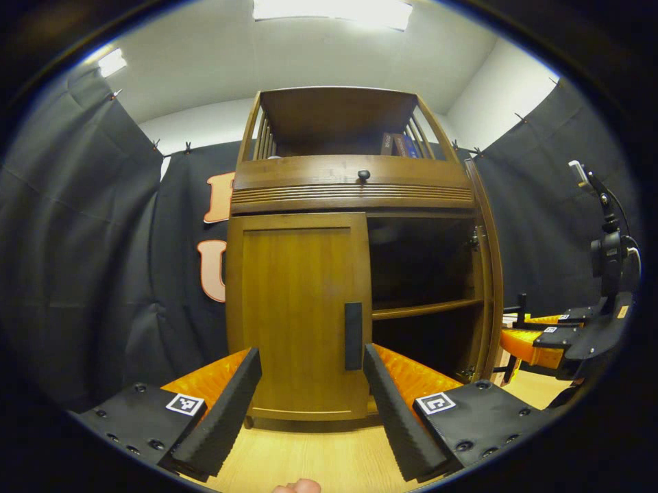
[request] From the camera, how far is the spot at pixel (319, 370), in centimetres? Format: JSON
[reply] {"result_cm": 36.7}
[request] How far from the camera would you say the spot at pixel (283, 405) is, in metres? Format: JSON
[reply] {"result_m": 0.348}
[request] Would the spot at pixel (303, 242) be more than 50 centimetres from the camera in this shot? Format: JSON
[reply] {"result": false}
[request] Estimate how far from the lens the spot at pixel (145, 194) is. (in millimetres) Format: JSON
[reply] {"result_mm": 808}
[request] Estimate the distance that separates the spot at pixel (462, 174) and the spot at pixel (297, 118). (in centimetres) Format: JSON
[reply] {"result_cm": 65.1}
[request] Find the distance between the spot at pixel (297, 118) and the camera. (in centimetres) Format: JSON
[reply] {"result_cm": 72.8}
